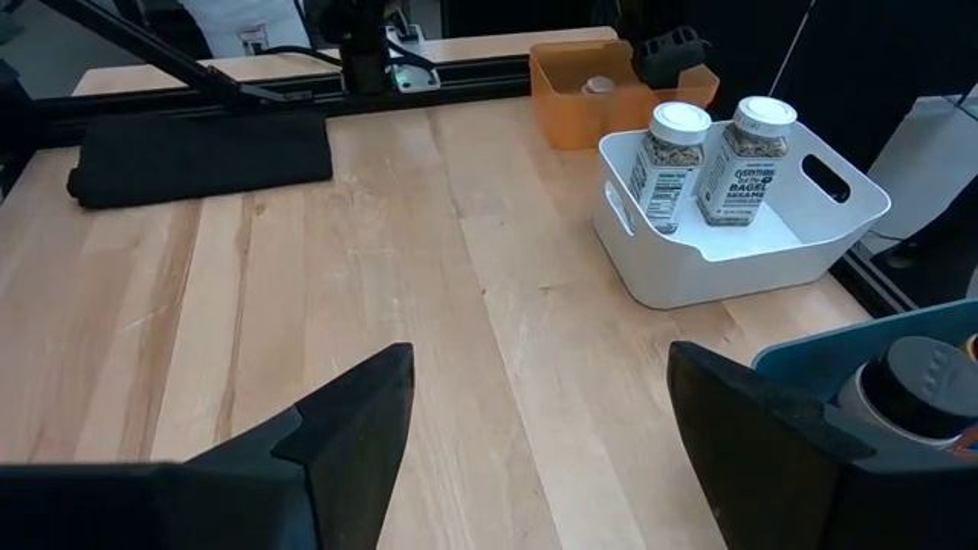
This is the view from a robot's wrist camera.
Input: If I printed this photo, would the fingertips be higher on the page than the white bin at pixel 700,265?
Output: no
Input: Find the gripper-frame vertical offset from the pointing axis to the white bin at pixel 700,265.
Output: 61 millimetres down
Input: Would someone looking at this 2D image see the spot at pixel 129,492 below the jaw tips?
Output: yes
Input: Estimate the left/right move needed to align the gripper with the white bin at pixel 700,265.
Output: 138 millimetres right
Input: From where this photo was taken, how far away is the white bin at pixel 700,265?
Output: 356 millimetres
